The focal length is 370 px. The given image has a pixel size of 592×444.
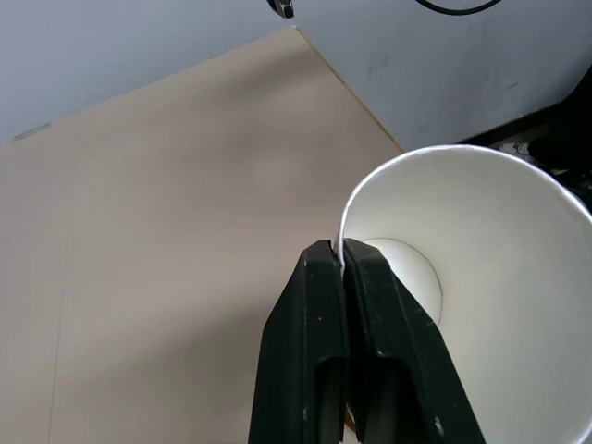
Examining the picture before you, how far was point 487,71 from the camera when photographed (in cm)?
101.3

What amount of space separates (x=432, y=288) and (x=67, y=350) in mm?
352

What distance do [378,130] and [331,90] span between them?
0.311 feet

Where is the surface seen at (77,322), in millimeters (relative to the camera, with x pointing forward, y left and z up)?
(361, 218, -99)

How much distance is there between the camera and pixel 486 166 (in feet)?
0.284

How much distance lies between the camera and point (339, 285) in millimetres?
70

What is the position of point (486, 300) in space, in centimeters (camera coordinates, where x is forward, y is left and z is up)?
(12.2, -6.4, -2.6)

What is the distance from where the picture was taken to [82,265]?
0.399 m

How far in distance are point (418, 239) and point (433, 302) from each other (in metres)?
0.027

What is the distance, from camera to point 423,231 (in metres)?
0.136

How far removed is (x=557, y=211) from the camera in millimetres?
83

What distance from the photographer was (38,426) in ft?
1.019

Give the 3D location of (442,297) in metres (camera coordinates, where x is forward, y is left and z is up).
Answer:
(0.146, -0.059, -0.030)

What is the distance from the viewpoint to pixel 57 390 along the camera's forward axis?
12.80 inches

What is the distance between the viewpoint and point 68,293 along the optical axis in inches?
15.04
